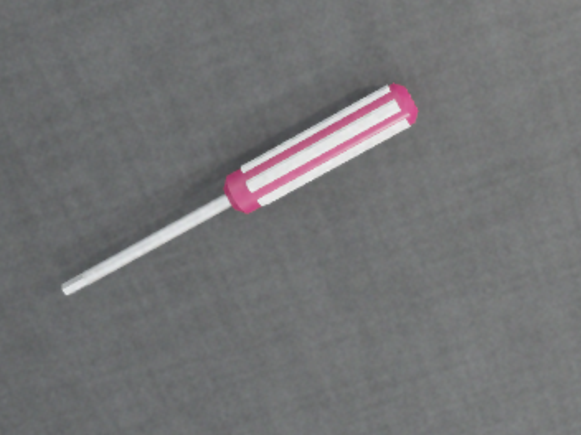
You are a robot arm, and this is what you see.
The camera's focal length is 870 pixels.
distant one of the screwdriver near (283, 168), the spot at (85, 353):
the spot at (85, 353)
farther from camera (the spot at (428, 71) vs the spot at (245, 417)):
the spot at (245, 417)
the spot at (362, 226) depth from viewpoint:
344mm
